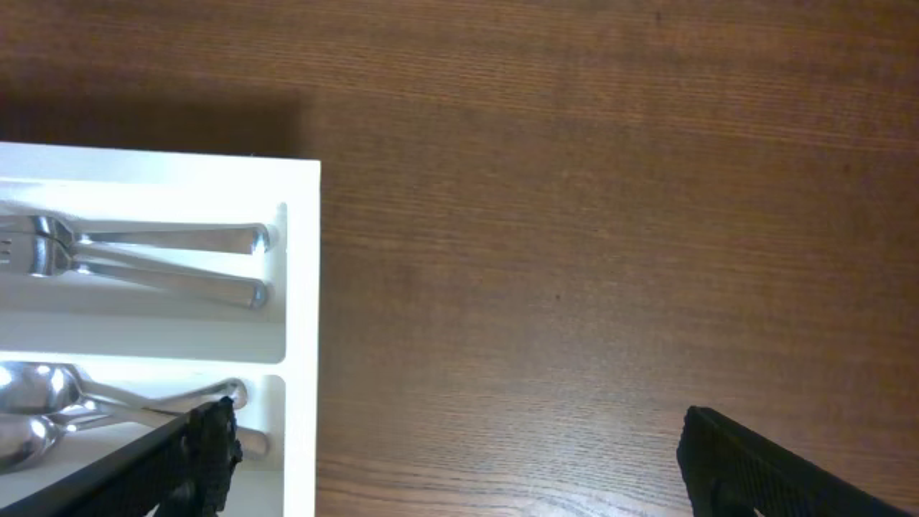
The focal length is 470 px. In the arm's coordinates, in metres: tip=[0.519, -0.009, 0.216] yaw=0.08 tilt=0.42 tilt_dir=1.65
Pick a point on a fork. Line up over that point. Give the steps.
Fork: pixel (33, 253)
Spot straight below the gripper: (457, 307)
Gap right in the image ≈ -0.272 m
Gap up in the image ≈ 0.035 m
Image right, in the arm's axes = (cos(yaw), sin(yaw)) = (cos(0.08), sin(0.08)) = (0.997, 0.080)
Image up, in the arm's axes = (-sin(yaw), cos(yaw)) = (-0.080, 0.997)
Move = gap right × image right + gap up × image up = -0.272 × (0.997, 0.080) + 0.035 × (-0.080, 0.997) = (-0.274, 0.013) m
New position = tip + move = (0.519, -0.009) + (-0.274, 0.013) = (0.245, 0.004) m
Distance to move = √((-0.274)² + 0.013²) = 0.274 m
Lined up to begin with (within 0.02 m)? 0.274 ≥ 0.02, so no
